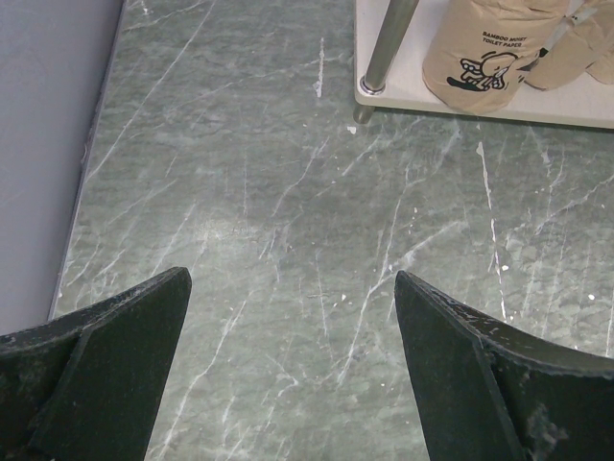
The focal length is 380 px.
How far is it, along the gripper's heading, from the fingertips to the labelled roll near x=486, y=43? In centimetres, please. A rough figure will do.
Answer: 29 cm
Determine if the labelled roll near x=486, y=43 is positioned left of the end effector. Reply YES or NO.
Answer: NO
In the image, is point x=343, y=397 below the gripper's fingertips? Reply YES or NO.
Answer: YES
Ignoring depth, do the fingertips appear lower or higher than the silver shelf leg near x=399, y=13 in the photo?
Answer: lower
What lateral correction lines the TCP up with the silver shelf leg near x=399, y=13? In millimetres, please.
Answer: 81 mm to the right
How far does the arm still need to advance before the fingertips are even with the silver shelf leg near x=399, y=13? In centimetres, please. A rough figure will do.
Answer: 30 cm
